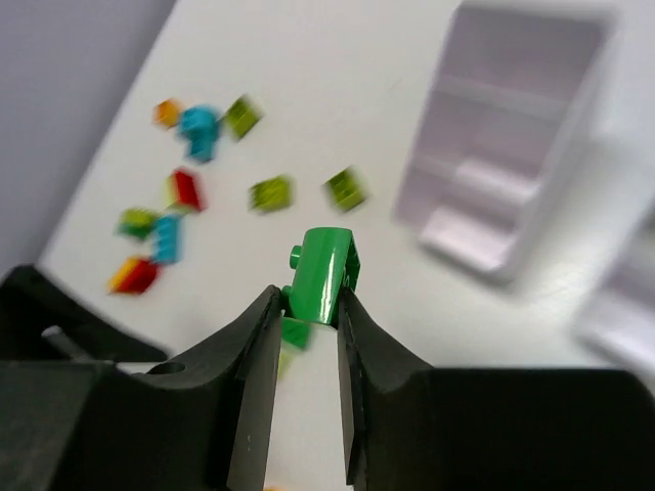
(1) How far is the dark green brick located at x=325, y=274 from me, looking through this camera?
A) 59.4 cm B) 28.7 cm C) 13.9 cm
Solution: C)
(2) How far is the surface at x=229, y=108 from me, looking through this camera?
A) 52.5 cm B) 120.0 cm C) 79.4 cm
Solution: A)
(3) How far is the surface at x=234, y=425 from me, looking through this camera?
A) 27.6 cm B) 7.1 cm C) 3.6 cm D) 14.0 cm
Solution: B)
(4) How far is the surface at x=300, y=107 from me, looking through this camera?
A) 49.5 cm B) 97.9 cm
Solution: A)
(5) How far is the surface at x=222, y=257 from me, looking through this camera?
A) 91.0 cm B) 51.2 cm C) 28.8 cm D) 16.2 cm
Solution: B)
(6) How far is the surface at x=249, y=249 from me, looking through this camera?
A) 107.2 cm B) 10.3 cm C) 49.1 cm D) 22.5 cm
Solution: C)
